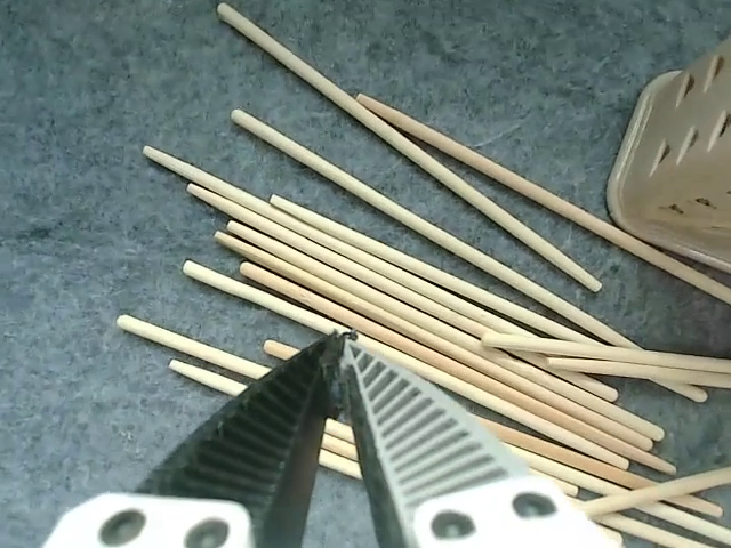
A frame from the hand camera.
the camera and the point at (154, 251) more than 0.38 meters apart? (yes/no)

No

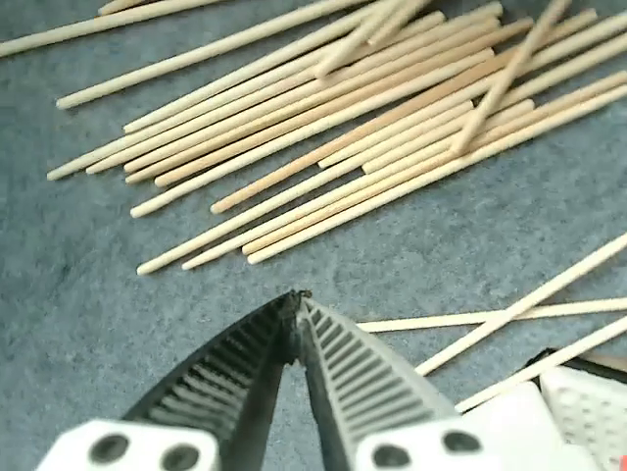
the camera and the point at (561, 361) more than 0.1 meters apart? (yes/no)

Yes

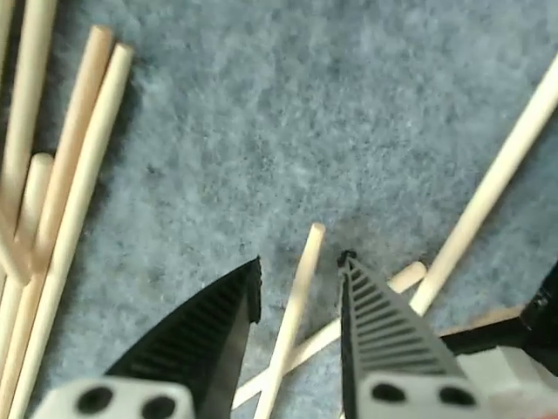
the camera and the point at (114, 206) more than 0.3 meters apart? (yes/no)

No

